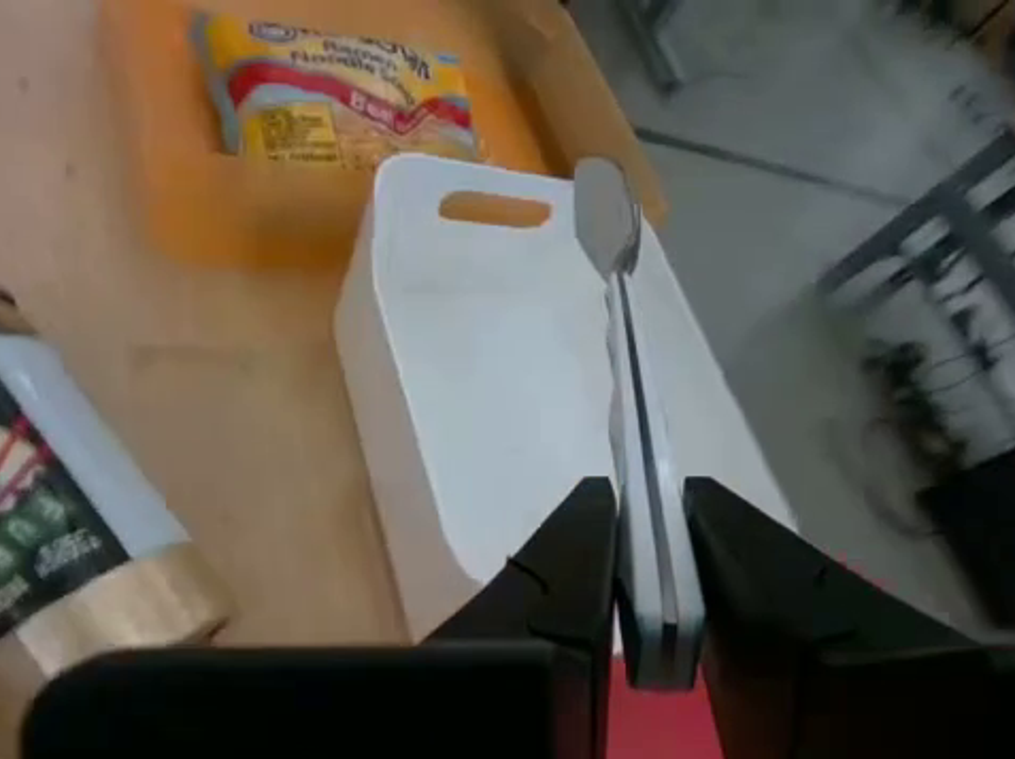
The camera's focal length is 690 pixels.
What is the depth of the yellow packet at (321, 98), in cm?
32.2
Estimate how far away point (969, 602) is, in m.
2.02
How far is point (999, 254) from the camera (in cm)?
217.0
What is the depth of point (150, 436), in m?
0.24
